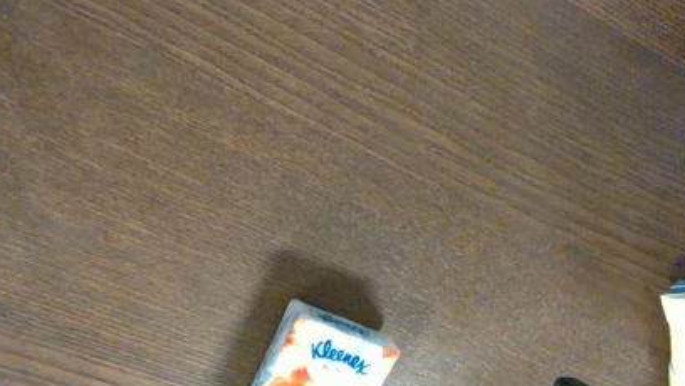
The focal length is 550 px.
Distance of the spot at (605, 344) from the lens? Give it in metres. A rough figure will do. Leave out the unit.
0.30
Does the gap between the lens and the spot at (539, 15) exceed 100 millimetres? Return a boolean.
True
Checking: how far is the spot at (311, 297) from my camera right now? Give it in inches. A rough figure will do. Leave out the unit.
10
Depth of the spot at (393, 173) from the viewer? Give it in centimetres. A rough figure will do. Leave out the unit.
26
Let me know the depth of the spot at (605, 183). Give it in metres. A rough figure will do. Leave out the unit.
0.29
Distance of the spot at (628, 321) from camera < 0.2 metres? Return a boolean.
False
